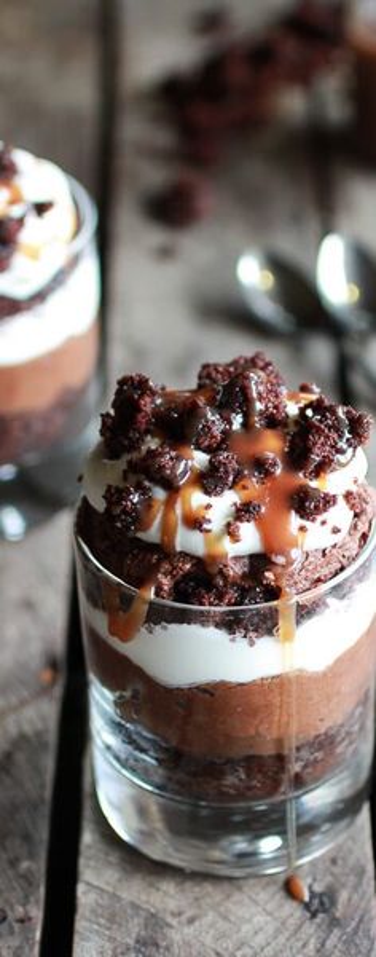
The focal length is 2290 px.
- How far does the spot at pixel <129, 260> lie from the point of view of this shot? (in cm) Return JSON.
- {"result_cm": 88.2}
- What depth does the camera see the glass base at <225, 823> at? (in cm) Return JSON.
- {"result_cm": 61.7}
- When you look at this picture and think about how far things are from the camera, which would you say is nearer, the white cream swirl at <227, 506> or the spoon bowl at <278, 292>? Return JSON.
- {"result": "white cream swirl"}
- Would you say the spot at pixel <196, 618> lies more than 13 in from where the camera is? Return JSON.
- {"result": true}
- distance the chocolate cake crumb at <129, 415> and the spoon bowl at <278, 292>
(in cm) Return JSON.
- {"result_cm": 26.0}
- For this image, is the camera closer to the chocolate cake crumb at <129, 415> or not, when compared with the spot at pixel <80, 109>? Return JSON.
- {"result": true}
